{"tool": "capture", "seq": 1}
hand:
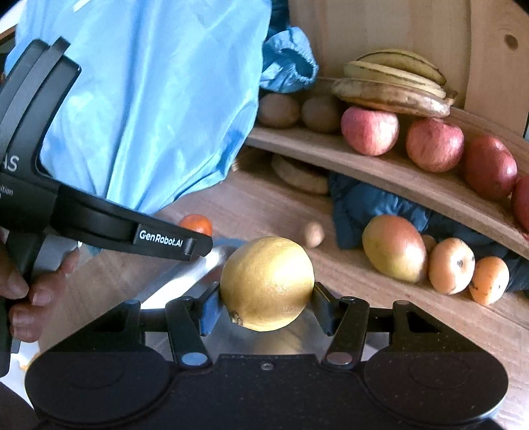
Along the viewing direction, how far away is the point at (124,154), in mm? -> Approximately 226 mm
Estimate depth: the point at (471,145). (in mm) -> Approximately 174 mm
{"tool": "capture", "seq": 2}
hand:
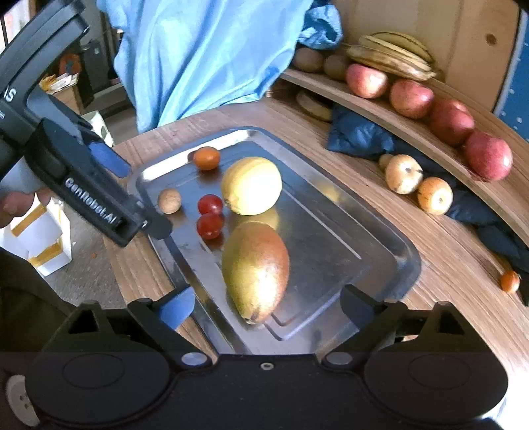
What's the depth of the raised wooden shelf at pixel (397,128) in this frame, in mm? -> Approximately 269 mm
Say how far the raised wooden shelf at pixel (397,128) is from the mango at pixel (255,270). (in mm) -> Approximately 258 mm
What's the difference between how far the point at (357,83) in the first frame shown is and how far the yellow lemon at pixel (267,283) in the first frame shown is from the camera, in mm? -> Approximately 94 mm
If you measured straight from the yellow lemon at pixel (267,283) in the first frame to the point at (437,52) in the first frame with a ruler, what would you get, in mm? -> Approximately 310 mm
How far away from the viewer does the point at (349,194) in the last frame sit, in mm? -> Approximately 250 mm
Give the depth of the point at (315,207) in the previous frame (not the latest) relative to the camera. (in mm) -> Approximately 284 mm
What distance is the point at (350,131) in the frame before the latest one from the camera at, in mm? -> Approximately 225 mm
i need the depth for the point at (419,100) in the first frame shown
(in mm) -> Approximately 170 mm
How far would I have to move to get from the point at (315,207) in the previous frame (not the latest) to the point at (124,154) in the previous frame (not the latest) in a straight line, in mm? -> Approximately 228 mm
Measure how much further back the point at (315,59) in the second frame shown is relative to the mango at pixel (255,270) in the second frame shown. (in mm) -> Approximately 202 mm
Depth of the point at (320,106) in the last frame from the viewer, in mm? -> Approximately 375 mm
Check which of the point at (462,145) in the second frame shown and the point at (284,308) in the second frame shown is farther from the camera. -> The point at (462,145) in the second frame shown
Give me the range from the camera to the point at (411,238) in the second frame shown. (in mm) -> Approximately 237 mm
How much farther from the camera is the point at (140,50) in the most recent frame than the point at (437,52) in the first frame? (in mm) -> 105 mm
